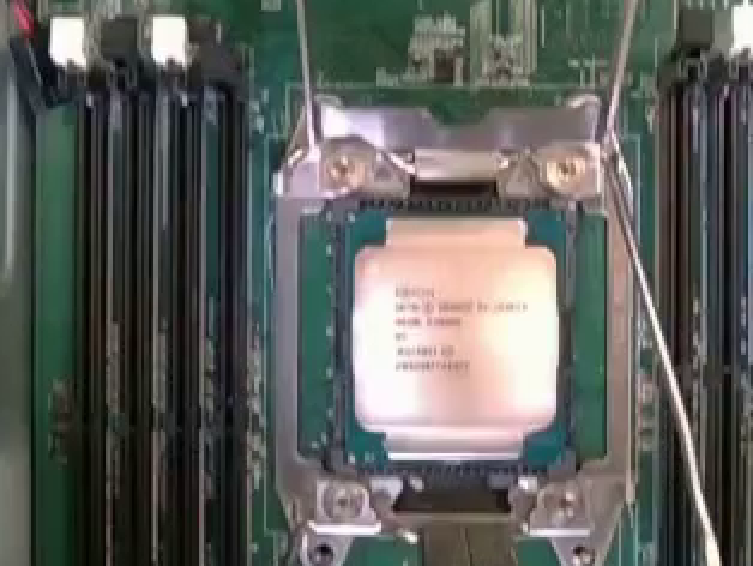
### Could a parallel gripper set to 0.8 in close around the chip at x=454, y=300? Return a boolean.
False

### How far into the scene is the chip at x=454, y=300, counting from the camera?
19.5 cm

